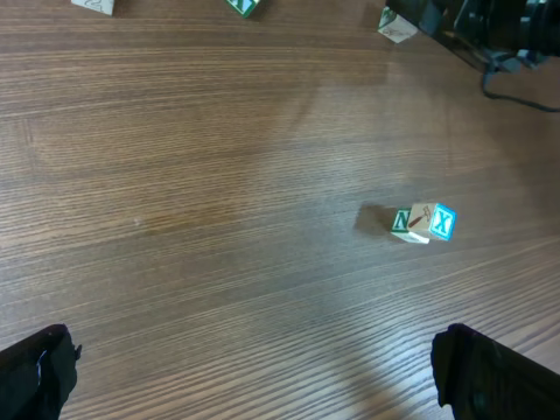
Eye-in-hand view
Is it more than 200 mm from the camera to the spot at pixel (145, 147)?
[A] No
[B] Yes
B

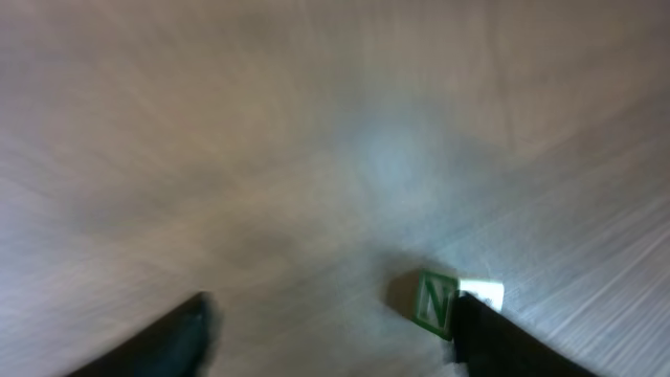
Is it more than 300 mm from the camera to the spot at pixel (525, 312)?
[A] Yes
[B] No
B

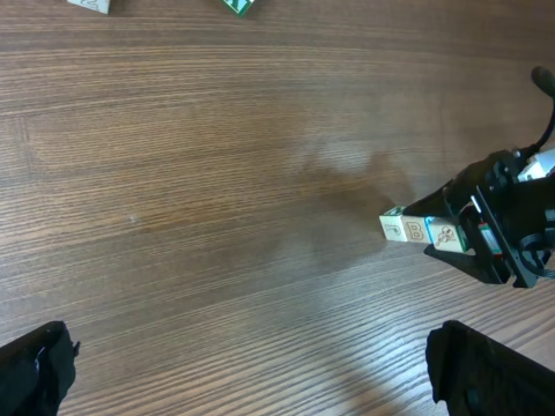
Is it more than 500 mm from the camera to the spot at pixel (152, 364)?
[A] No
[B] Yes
A

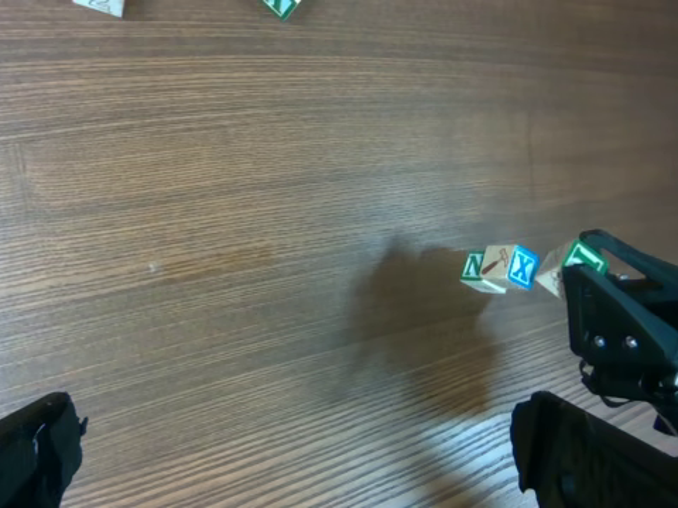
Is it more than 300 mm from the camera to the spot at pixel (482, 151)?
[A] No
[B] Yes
B

